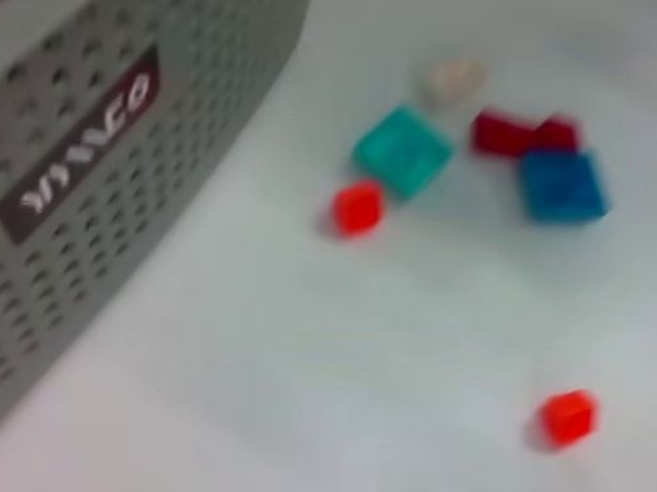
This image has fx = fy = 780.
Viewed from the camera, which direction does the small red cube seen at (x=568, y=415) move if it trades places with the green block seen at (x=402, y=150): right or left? left
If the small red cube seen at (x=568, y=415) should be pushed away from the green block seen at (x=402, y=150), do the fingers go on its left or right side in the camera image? left
